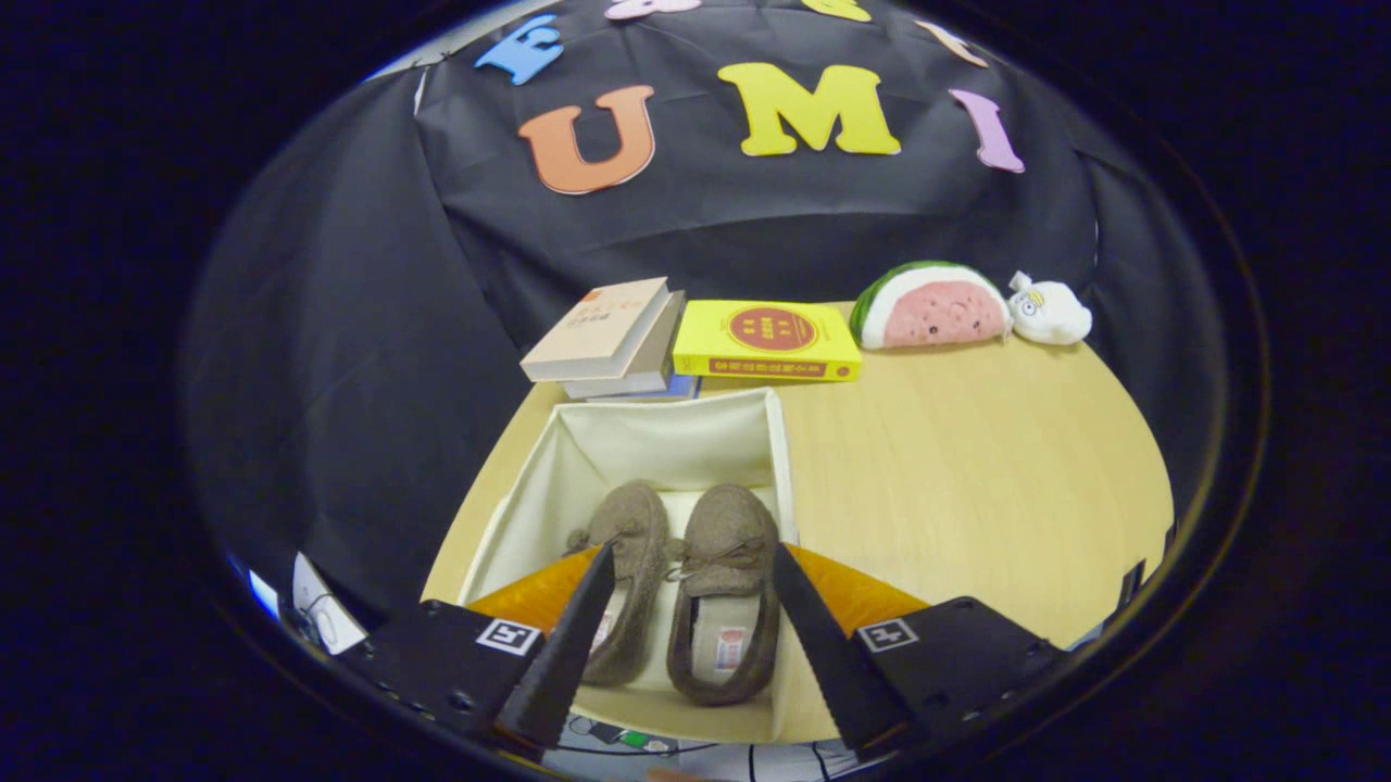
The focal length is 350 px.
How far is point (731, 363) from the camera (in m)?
0.47
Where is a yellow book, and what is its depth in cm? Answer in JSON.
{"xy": [741, 338], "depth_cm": 49.2}
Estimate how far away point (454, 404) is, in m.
0.74
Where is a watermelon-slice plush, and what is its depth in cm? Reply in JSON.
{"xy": [929, 305], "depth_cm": 44.6}
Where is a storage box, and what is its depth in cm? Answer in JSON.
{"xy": [698, 443], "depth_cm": 28.9}
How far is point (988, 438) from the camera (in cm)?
34.1
